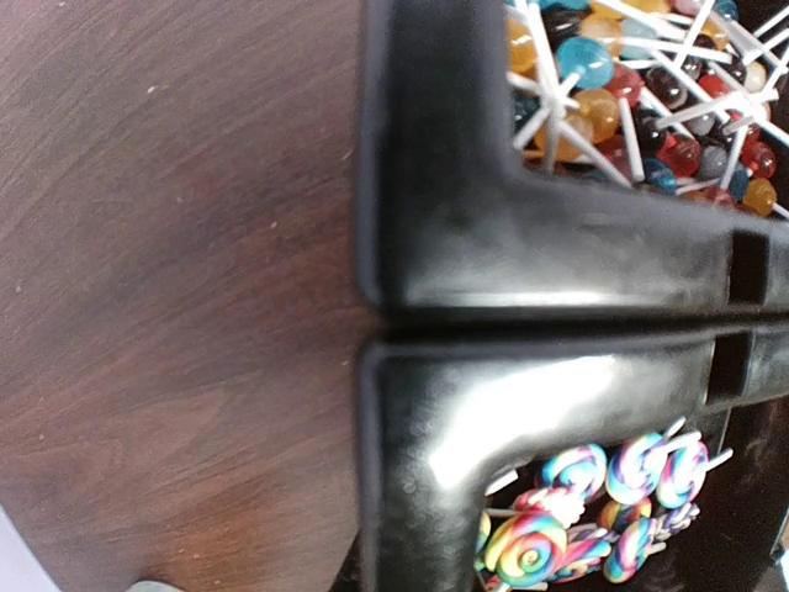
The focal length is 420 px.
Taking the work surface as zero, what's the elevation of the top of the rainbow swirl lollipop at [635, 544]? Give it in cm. 5.7 cm
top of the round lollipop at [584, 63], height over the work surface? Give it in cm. 5.0 cm
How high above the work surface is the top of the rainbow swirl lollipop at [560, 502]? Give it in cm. 5.1 cm
